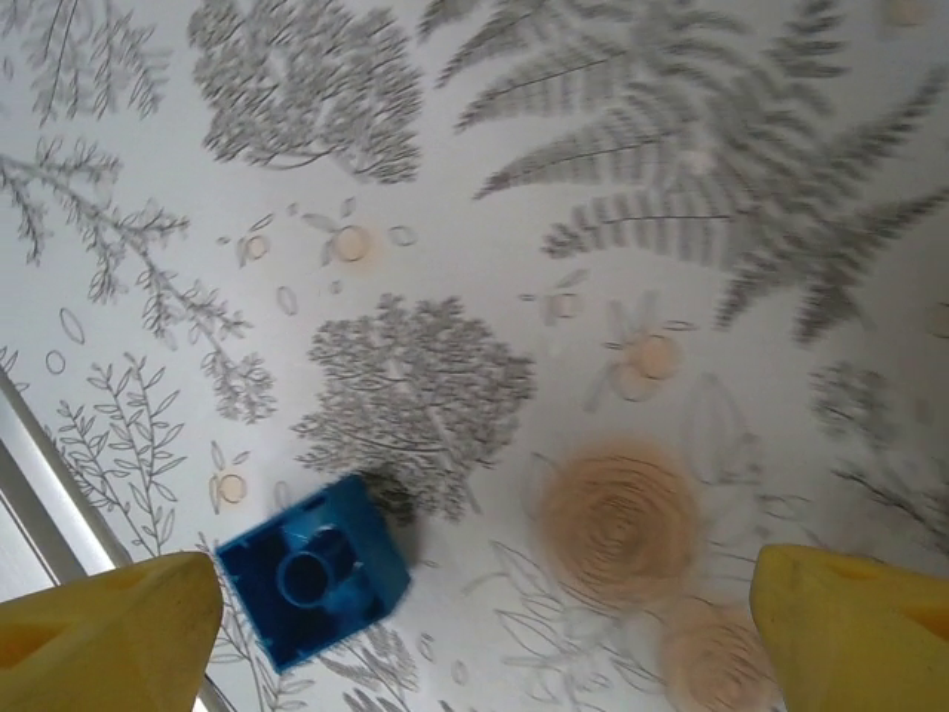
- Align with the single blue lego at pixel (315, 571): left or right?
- Left, I think.
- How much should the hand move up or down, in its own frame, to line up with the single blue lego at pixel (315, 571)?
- It's 3.0cm down.
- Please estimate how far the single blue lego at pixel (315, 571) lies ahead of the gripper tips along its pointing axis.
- About 3.1cm, forward only.
